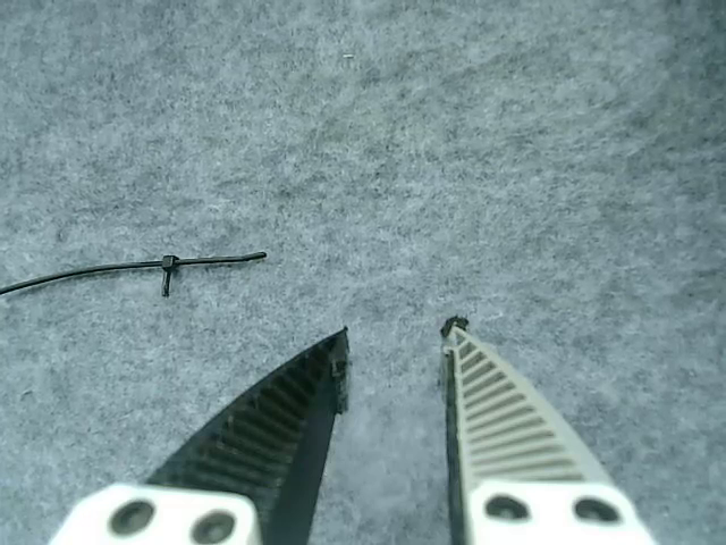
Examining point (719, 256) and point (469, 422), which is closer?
point (469, 422)

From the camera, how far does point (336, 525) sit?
0.16 metres

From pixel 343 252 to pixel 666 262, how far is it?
95mm

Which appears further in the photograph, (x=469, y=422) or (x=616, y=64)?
(x=616, y=64)

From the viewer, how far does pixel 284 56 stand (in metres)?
0.17

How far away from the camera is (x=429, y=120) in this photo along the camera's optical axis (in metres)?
0.16

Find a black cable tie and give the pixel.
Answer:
[169,261]

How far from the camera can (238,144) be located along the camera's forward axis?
0.17 m

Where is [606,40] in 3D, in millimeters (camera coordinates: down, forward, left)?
(-69, 153, -72)

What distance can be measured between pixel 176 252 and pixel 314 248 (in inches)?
1.97

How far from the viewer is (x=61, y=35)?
0.19 m

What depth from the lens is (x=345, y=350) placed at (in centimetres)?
13.5

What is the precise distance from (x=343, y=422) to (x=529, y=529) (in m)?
0.10

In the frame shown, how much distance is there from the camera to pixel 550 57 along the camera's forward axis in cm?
15.5

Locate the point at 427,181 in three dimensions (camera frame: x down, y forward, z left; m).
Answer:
(-0.029, 0.161, -0.020)

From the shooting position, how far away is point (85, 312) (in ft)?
0.60

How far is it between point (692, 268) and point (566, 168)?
0.04m

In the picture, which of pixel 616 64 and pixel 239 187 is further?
pixel 239 187
